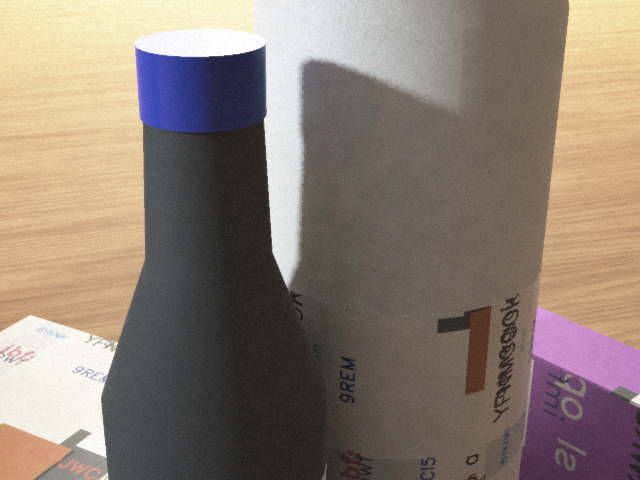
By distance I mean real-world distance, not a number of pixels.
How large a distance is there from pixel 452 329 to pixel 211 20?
4.216 ft

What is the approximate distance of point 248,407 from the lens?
232 mm

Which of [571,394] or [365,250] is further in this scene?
[571,394]

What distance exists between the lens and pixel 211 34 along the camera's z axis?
0.753 ft

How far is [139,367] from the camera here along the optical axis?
0.235m

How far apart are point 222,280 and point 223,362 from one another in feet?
0.065

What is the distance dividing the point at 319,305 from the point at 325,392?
1.01 inches

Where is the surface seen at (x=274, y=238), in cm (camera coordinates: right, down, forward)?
(-1.3, 0.0, 27.6)

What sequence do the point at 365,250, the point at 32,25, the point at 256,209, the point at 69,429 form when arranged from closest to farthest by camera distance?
the point at 256,209 → the point at 365,250 → the point at 69,429 → the point at 32,25

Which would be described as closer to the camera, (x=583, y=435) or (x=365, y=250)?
(x=365, y=250)

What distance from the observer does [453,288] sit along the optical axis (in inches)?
10.23

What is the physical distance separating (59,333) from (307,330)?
0.299m

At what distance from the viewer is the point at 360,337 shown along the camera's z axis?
26.6 centimetres

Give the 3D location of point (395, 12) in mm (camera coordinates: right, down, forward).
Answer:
(18, -55, 231)

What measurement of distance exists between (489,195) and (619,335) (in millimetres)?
353

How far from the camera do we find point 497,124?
24.5 cm

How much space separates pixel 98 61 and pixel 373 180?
1038mm

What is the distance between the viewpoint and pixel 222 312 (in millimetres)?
229

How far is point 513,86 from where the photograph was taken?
0.243 metres

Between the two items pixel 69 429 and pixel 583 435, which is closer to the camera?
pixel 583 435

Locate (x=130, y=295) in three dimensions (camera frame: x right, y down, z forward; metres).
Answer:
(-0.121, 0.036, 0.615)

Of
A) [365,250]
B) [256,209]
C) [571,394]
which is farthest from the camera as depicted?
[571,394]

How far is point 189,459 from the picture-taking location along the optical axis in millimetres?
231
